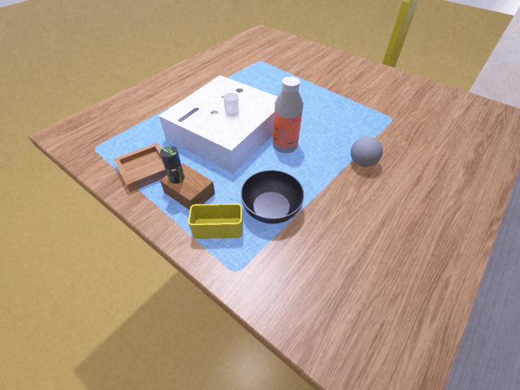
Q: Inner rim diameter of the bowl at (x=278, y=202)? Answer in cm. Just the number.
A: 9.9
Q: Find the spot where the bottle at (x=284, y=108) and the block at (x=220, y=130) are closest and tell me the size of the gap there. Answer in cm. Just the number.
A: 1.1
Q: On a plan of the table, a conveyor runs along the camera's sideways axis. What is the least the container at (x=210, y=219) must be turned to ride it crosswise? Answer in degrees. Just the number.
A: 88
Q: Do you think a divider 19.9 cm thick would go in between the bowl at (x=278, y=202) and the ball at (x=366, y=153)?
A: no
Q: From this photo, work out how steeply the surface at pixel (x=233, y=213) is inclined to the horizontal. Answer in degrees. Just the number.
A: 90
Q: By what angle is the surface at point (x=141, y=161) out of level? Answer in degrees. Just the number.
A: 2
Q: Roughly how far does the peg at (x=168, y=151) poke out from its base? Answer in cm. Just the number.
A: 6.0
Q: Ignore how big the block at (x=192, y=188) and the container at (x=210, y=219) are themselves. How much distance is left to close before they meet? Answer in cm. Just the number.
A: 1.5
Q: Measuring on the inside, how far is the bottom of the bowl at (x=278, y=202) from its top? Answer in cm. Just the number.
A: 3.4
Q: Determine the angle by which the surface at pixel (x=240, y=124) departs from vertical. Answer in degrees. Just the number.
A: 90
